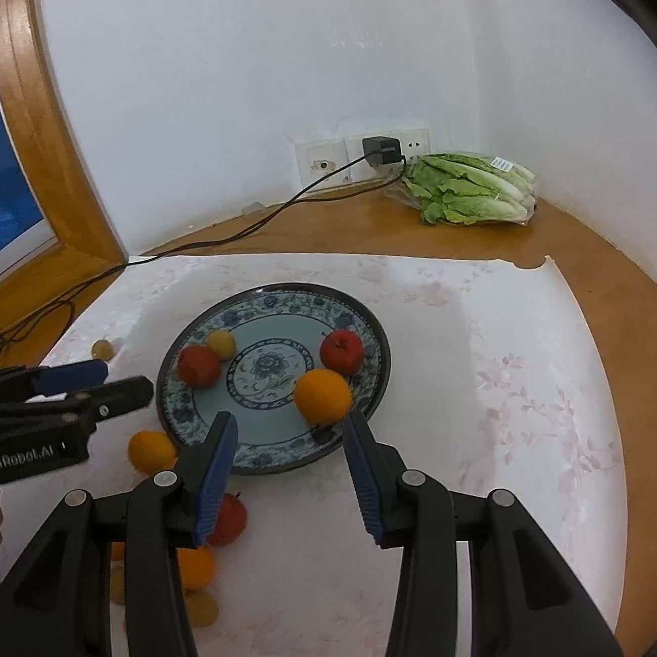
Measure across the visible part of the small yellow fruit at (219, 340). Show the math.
Real size ≈ 2.7 cm
Endpoints: (211, 332), (234, 356)
Size in the image = √((234 − 211)² + (356 − 332)²) = 33 px
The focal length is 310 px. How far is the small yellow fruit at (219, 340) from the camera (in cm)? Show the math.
Depth = focal length × real size ÷ size in the image = 310 × 2.7 ÷ 33 = 25.4 cm
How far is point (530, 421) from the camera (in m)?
0.15
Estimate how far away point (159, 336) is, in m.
0.30
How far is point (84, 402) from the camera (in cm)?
11.9
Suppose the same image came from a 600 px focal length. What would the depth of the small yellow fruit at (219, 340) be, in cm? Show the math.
Depth = focal length × real size ÷ size in the image = 600 × 2.7 ÷ 33 = 49.1 cm
